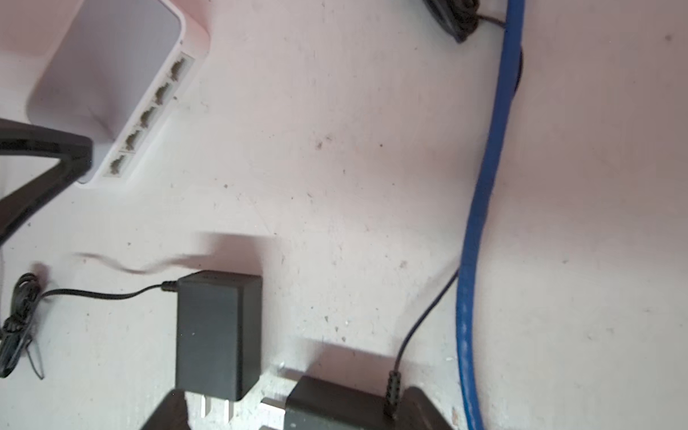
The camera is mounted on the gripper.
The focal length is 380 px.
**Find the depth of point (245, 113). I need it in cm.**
approx. 18.8 cm

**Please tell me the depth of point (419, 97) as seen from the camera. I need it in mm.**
approx. 170 mm

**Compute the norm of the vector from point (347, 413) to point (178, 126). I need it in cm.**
approx. 15.5 cm

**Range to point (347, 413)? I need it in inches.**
approx. 6.5 in

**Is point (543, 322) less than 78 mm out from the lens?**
no

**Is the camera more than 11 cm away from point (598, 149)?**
yes

